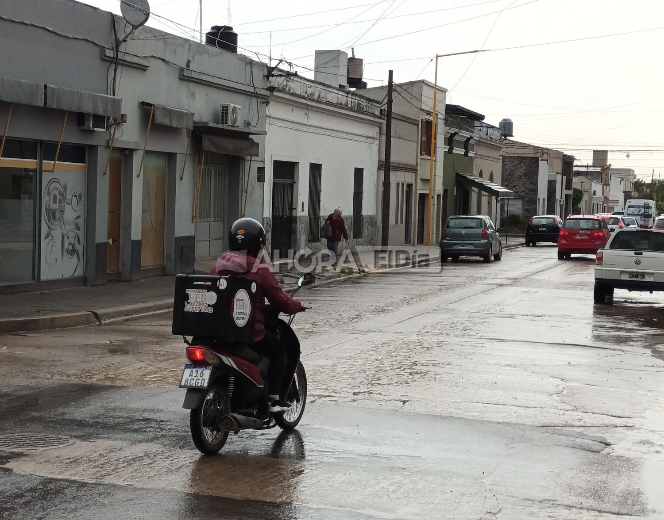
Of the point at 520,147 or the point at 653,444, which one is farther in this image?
the point at 520,147

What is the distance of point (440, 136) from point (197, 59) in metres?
24.1

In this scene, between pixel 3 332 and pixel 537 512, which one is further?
pixel 3 332

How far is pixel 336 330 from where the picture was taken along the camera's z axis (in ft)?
41.9

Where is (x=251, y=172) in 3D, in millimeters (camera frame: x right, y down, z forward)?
(-2248, -2433, 23453)

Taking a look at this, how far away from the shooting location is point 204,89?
819 inches

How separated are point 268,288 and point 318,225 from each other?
22516 mm

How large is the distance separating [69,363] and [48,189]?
6.85 metres

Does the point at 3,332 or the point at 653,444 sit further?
the point at 3,332

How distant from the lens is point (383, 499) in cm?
521

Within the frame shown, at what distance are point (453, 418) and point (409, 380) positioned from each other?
5.60 feet

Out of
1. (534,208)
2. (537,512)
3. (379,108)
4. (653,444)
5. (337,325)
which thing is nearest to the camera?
(537,512)

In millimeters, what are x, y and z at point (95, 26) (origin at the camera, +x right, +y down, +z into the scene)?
(-4593, -4550, 16391)

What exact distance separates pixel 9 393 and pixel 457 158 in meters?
40.9

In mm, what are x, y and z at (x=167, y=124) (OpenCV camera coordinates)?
(-3609, -2976, 18547)

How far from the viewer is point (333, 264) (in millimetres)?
25219

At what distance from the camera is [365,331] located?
1265 centimetres

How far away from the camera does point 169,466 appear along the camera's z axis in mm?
5781

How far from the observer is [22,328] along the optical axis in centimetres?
1197

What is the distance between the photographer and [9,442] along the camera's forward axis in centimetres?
625

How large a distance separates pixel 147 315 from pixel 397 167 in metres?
23.6

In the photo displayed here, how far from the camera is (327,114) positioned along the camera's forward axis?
95.3ft

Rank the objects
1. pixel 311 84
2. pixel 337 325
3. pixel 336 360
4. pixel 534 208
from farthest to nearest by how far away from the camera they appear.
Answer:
pixel 534 208 > pixel 311 84 > pixel 337 325 > pixel 336 360
